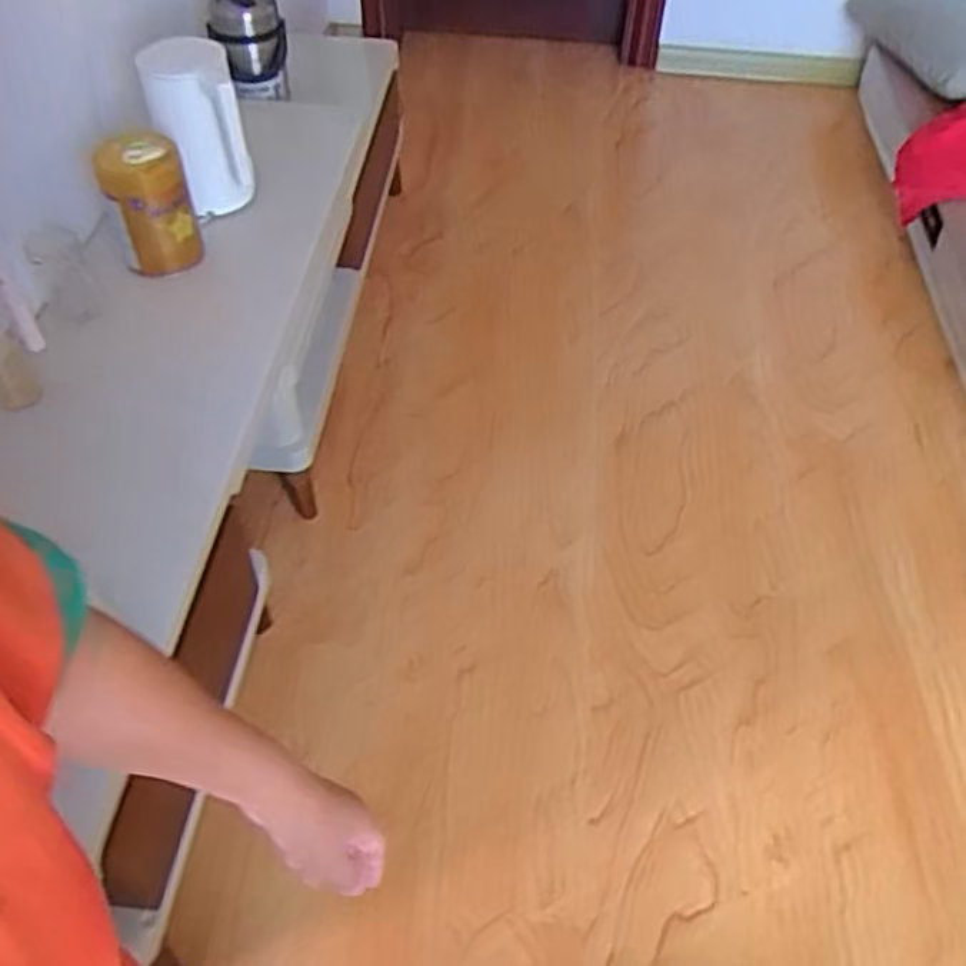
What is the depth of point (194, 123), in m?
1.35
